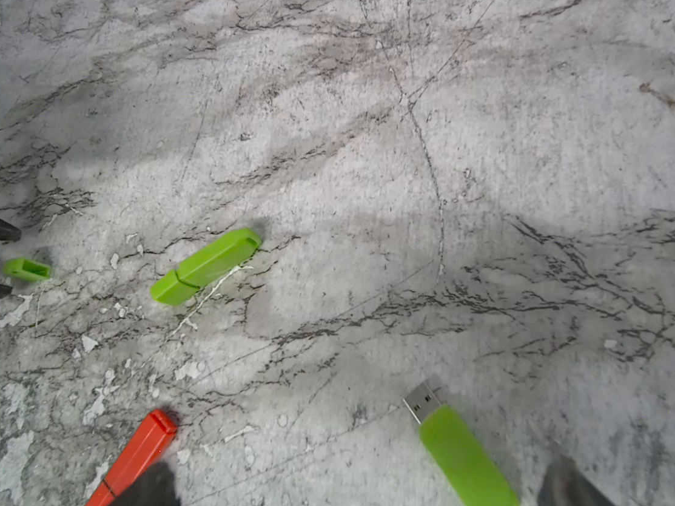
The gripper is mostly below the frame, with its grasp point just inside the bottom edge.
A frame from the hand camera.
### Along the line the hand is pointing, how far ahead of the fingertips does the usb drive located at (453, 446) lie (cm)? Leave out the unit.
5.5

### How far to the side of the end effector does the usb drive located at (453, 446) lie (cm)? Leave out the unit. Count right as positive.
+3.7

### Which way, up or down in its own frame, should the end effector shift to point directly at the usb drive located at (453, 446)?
down

